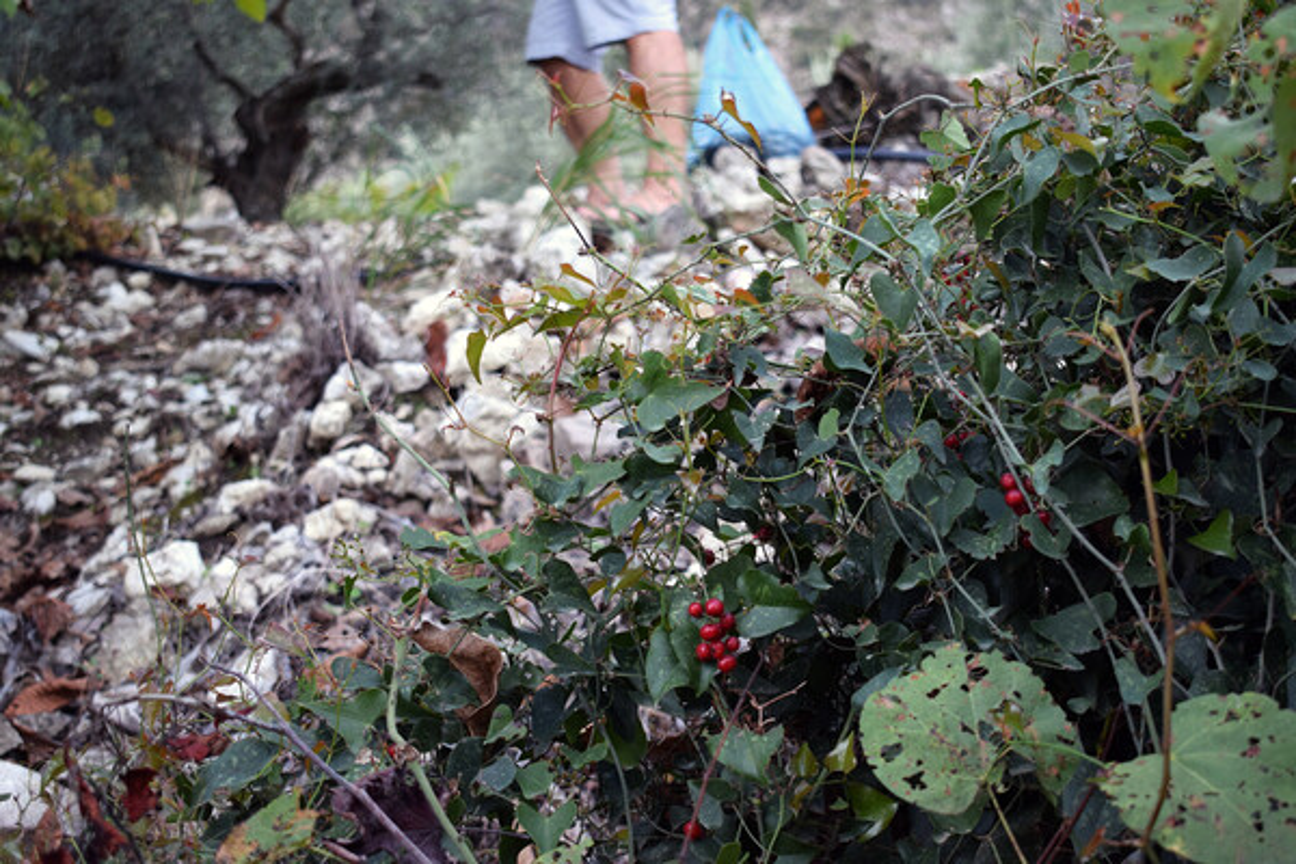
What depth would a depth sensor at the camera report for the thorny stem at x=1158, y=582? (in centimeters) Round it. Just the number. 68
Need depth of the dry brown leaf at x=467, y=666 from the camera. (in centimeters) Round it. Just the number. 79
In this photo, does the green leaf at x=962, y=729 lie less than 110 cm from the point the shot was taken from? Yes
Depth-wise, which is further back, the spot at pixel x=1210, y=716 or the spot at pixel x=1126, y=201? spot at pixel x=1126, y=201
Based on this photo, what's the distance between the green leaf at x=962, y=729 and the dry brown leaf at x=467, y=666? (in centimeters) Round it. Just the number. 26
